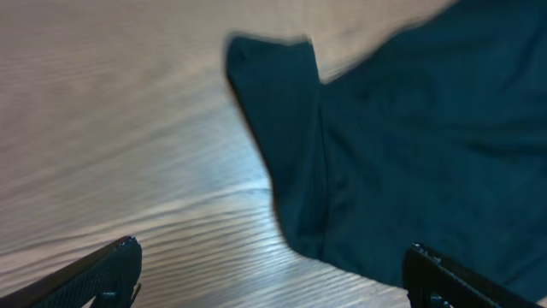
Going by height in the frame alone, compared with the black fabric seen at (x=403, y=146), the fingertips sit lower.
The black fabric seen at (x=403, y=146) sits 205 mm from the gripper's fingertips.
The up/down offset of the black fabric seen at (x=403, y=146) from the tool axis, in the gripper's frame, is 34 mm down.
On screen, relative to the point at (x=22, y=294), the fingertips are higher.
